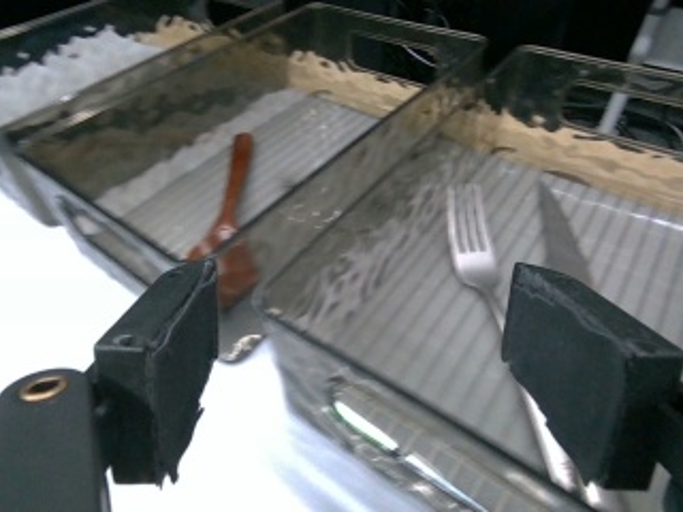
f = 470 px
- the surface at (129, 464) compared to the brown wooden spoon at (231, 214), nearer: surface at (129, 464)
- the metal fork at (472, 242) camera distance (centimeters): 28.1
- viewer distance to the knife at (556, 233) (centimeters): 28.9
